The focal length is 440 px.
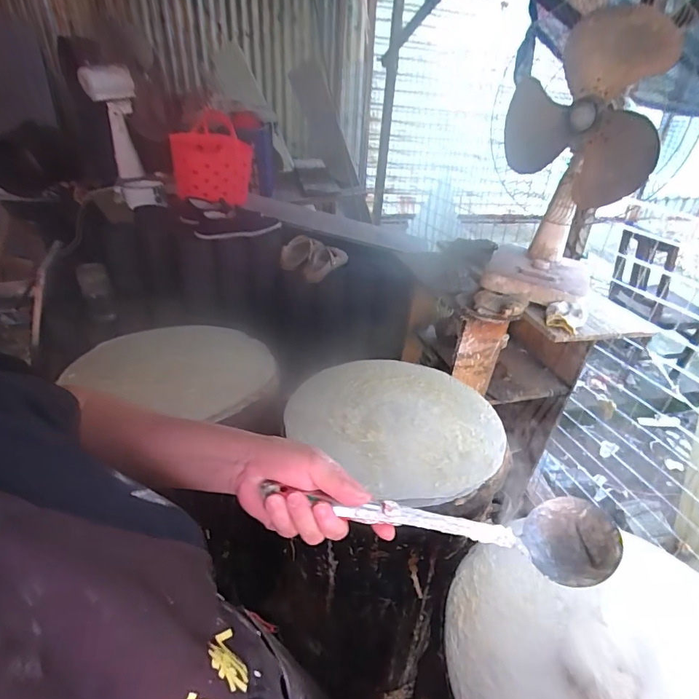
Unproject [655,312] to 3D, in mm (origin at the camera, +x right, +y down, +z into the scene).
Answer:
(861, -105, 1177)

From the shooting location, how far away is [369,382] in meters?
0.820

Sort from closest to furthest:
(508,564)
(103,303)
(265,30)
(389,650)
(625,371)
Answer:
(508,564) < (389,650) < (625,371) < (103,303) < (265,30)

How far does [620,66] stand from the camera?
81.9cm

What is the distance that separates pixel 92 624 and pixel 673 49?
1.134 m

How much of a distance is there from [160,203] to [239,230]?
448 mm

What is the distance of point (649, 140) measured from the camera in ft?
2.625

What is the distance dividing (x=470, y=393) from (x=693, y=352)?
0.722m

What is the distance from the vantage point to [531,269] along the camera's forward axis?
3.534ft

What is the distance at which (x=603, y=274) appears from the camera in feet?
4.109

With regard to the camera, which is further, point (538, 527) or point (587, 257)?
point (587, 257)

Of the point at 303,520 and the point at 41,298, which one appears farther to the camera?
the point at 41,298

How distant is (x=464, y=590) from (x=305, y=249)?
45.02 inches

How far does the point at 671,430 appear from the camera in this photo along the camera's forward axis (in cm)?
117.6

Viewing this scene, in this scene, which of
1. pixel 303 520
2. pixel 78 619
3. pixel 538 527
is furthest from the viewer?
pixel 538 527

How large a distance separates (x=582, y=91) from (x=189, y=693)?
1093 mm

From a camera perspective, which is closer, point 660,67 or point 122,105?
point 660,67

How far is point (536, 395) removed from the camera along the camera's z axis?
1.162 metres

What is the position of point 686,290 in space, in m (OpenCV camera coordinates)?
(0.896, -0.155, 1.110)

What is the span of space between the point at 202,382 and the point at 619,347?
1102 millimetres

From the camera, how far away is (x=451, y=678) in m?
0.414

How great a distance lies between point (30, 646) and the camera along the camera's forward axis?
0.638 ft

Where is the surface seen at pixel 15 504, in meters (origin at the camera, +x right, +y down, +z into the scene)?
(-0.167, 0.079, 0.227)
